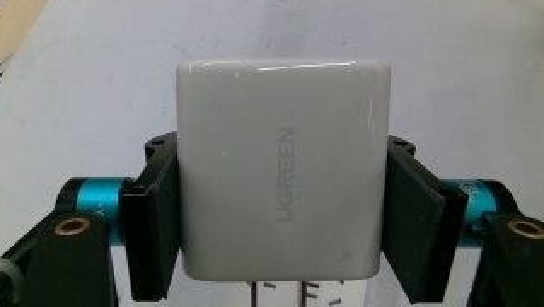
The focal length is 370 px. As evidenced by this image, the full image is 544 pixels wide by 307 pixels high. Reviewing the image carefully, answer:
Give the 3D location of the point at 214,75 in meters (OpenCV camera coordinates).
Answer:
(-0.013, -0.017, 0.080)

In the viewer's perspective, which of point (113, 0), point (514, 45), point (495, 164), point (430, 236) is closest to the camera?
point (430, 236)

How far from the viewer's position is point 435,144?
0.948 ft

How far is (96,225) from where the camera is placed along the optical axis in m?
0.067

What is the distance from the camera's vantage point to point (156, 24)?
0.366 meters

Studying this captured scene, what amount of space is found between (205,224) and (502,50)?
1.072ft

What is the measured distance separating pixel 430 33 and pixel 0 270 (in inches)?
13.87

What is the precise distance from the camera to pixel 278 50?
0.339 m

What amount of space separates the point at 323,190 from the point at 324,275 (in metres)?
0.022

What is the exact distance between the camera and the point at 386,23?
1.122 feet

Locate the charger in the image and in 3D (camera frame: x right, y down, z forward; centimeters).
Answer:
(282, 178), at (0.2, 0.6, 8.7)

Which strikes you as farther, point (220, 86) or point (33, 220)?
point (33, 220)

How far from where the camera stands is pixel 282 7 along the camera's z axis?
0.361 m

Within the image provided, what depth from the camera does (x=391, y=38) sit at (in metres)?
0.334

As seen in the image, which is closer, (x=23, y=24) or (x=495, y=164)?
(x=495, y=164)

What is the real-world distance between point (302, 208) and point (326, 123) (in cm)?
2.1

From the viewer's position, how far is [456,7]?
343mm

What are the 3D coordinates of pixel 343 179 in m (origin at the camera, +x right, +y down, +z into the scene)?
(0.016, 0.006, 0.088)
